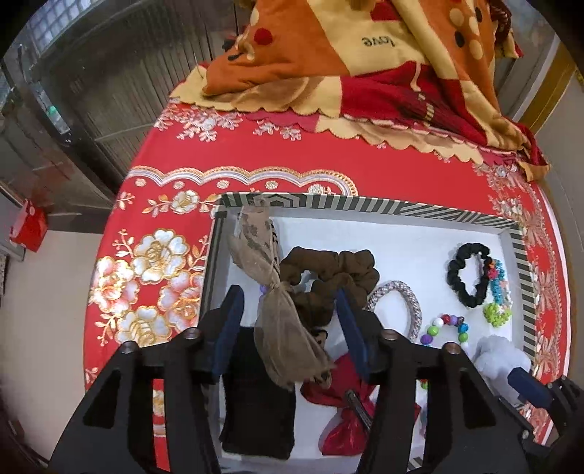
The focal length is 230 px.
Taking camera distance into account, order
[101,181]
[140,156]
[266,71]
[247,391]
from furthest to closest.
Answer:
[101,181] → [266,71] → [140,156] → [247,391]

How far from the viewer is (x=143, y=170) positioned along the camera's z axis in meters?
0.218

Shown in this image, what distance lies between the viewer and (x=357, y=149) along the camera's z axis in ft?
0.779

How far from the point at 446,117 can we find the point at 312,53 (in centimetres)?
22.6

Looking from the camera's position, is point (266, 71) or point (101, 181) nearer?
point (266, 71)

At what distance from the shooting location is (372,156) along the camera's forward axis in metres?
0.234

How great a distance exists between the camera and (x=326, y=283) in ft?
0.500

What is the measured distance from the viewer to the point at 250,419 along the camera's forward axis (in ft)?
0.353

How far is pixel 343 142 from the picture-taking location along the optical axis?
24.1 centimetres

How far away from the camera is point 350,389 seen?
4.96 inches

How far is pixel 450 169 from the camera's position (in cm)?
23.4

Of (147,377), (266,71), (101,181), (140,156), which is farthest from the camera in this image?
(101,181)

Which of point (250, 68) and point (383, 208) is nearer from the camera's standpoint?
point (383, 208)

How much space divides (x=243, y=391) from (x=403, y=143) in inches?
12.05

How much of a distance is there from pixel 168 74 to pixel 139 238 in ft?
1.793

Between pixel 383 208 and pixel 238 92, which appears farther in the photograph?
pixel 238 92

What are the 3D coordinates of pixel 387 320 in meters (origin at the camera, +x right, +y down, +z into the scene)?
(0.080, 0.067, 0.164)

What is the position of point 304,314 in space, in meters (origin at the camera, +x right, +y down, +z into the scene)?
(0.010, 0.048, 0.136)

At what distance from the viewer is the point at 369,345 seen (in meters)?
0.074

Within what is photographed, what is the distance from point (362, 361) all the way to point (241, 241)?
0.348 feet

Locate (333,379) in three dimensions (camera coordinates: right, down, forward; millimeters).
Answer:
(30, 96, 129)

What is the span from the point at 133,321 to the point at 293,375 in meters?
0.158

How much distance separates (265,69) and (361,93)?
0.142m
